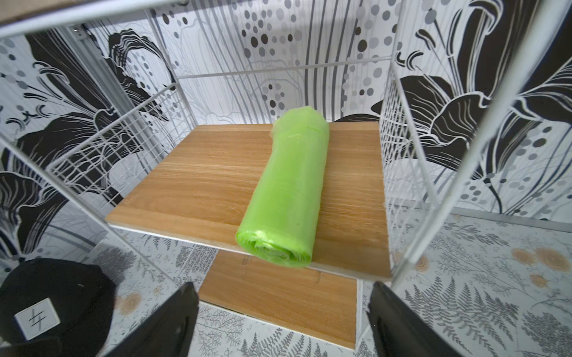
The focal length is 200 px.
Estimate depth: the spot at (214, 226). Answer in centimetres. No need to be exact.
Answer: Estimated at 19 centimetres.
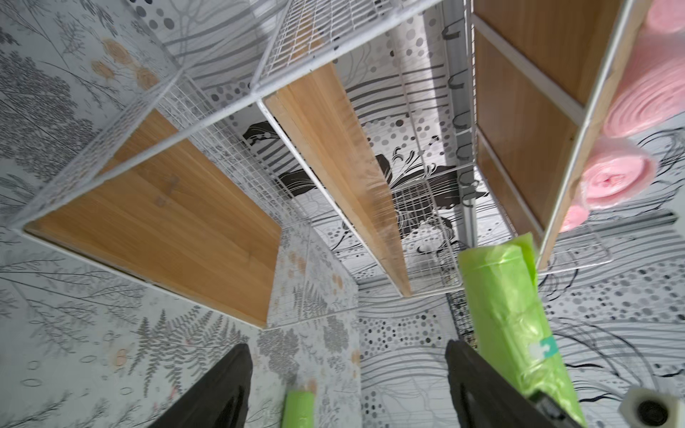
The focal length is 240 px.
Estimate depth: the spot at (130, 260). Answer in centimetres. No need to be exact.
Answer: Estimated at 25 centimetres.
